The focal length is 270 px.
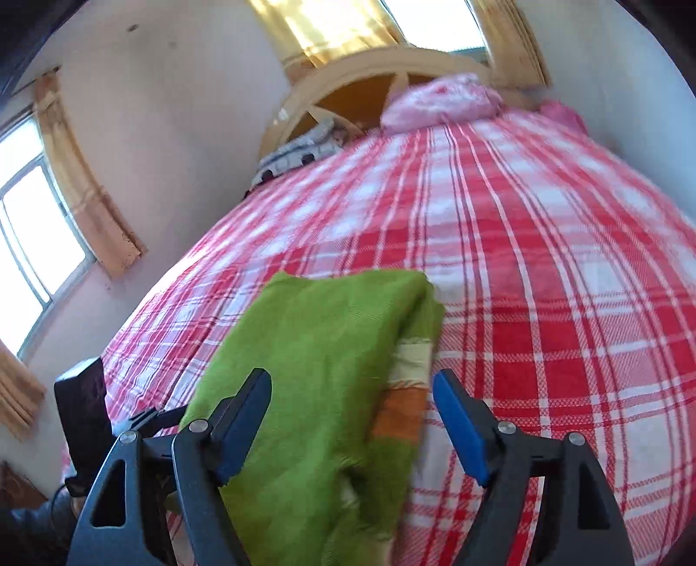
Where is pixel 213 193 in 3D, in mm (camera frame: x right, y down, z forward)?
(-1149, -900, 1911)

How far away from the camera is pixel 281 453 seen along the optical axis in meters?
0.147

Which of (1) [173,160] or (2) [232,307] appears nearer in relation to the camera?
(2) [232,307]

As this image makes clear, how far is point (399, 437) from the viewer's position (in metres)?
0.138

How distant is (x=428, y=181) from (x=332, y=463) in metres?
0.482

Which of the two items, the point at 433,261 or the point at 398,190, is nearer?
the point at 433,261

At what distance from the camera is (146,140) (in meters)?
1.311

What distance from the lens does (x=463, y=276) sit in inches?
9.74

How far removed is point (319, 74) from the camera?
1.168m

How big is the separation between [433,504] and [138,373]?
1.798 ft

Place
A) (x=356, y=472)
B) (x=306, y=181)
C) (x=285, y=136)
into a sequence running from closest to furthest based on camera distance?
(x=356, y=472) → (x=306, y=181) → (x=285, y=136)

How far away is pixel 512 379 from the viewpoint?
0.157 meters

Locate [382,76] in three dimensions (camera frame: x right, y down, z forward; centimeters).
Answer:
(18.0, -125.1, 110.4)

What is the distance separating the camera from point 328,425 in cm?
14.7

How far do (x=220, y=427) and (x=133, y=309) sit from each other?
72.87 inches

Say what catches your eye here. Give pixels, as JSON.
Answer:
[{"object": "garment", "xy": [322, 370]}]

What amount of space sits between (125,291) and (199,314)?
4.701 ft

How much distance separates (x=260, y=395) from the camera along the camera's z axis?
0.100 meters
